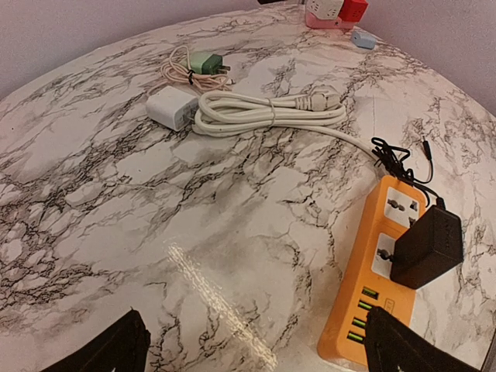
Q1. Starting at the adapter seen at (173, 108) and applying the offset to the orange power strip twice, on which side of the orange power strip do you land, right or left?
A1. right

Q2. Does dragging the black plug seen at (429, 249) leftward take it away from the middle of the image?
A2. no

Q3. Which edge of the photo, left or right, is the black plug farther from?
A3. left

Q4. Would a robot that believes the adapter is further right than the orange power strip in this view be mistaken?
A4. yes

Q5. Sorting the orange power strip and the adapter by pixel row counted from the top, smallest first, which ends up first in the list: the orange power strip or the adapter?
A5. the adapter

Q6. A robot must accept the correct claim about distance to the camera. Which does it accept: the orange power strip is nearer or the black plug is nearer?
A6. the black plug is nearer

